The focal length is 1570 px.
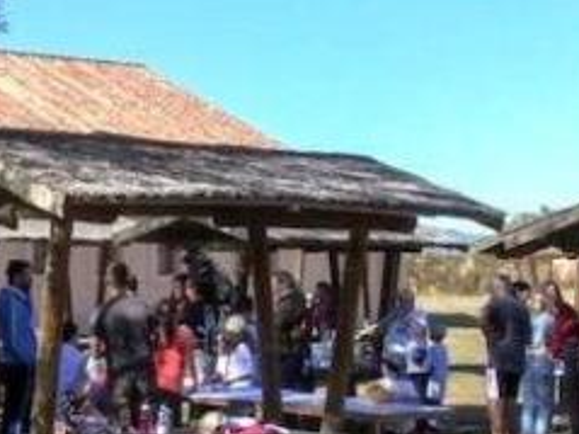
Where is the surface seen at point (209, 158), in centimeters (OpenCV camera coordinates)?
(-47, -34, 924)

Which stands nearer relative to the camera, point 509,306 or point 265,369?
point 265,369

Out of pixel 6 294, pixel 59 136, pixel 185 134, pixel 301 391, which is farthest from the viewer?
pixel 185 134

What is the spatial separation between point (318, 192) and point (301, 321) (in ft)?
23.7

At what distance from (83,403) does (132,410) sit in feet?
2.24

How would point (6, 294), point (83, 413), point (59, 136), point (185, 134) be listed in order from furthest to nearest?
point (185, 134), point (6, 294), point (83, 413), point (59, 136)

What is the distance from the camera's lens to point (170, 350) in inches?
565

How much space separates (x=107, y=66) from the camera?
125 ft

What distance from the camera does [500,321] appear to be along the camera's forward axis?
45.1 feet

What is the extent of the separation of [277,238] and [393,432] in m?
9.25

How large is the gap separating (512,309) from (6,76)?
22774mm

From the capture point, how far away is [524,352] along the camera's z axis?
1404 centimetres

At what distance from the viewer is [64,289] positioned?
8.18 meters

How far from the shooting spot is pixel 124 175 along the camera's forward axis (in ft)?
26.4

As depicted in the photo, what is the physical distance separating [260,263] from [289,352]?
6.19 meters

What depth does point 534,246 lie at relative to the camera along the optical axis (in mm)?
14590

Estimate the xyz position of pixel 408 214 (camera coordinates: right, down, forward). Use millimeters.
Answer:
(705, -13, 9514)

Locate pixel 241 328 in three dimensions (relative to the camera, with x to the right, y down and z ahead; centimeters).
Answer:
(-43, 99, 1396)

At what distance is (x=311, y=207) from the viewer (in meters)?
8.79

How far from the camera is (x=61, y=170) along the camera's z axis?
7824 millimetres

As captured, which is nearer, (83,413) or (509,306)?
(83,413)

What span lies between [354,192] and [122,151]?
139 centimetres

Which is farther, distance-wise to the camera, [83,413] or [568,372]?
[568,372]
